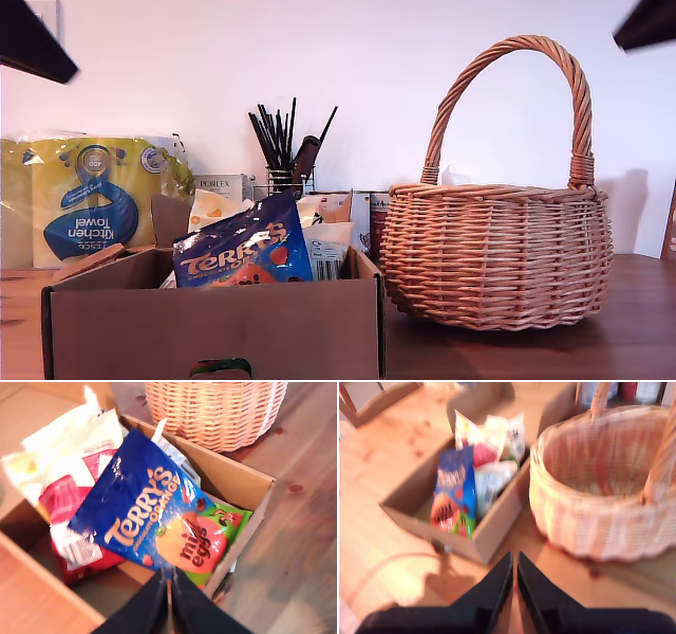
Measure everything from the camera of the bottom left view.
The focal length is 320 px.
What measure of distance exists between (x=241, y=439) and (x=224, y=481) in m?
0.087

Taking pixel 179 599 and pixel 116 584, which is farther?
pixel 116 584

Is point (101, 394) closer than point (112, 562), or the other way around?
point (112, 562)

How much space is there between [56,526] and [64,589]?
0.066 m

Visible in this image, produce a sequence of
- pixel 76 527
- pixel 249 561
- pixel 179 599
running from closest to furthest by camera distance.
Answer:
pixel 179 599
pixel 76 527
pixel 249 561

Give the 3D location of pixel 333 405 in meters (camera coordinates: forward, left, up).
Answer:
(0.466, -0.237, 0.146)

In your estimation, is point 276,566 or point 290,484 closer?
point 276,566

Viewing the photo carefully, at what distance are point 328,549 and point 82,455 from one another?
0.270 m

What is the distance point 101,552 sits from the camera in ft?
0.992

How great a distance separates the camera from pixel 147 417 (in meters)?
0.481

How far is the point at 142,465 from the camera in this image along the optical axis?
291 millimetres

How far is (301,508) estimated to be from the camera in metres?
0.368

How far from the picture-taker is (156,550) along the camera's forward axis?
0.949 feet

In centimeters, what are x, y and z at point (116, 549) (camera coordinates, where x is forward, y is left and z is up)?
(28.4, 4.7, -3.8)

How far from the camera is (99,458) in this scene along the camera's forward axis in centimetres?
31.2

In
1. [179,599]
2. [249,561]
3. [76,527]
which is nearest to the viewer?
[179,599]

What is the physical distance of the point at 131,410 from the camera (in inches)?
19.43

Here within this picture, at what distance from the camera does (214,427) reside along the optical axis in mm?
382

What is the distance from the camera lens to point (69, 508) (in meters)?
0.300

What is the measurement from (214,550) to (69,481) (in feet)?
0.504

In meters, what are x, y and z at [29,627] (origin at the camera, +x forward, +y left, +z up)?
(0.306, 0.135, -0.117)

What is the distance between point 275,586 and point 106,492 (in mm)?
188

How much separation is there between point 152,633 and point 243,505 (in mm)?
285
